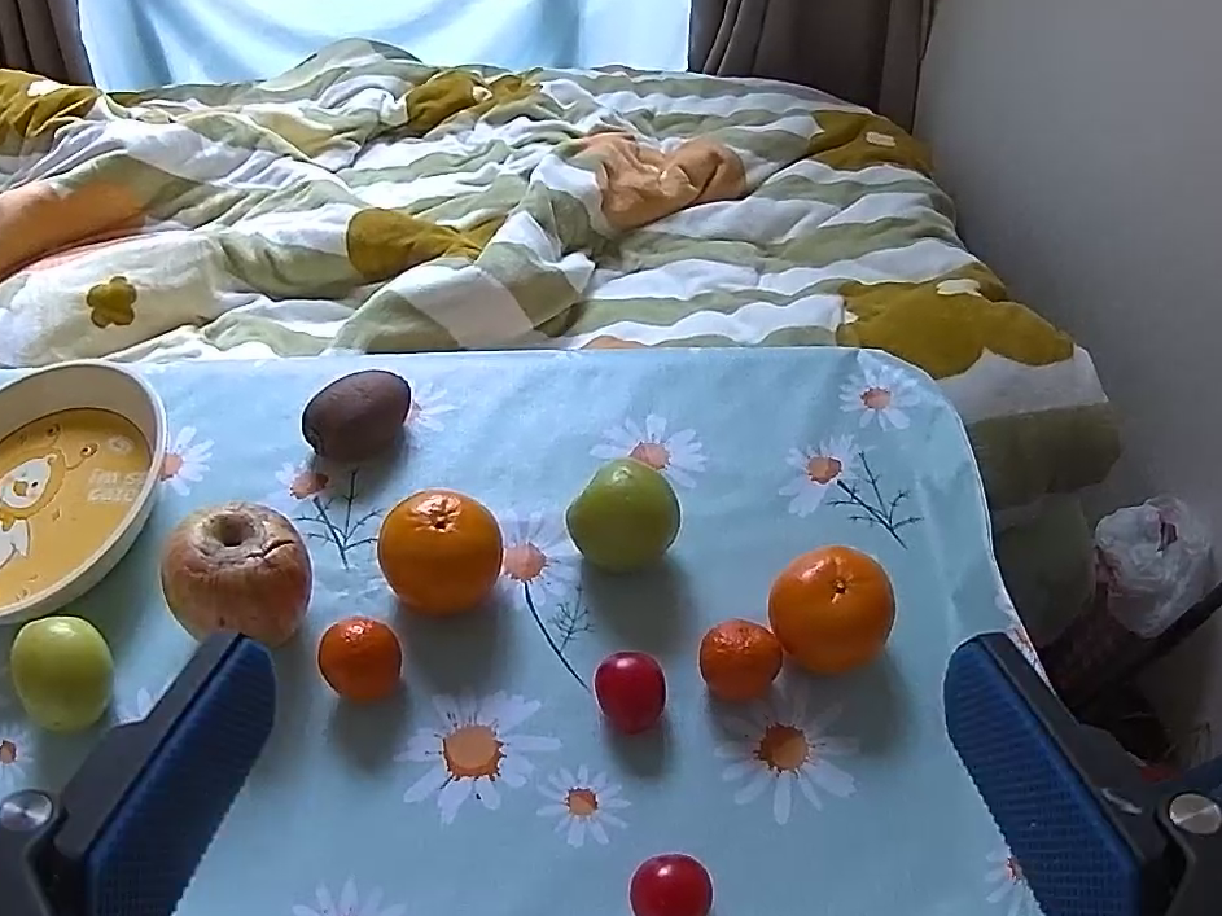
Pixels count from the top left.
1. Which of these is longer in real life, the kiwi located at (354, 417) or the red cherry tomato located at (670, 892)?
The kiwi
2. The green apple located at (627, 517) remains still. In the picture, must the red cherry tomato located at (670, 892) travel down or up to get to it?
Up
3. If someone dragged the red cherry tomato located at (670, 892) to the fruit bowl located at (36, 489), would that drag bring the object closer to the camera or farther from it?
Farther
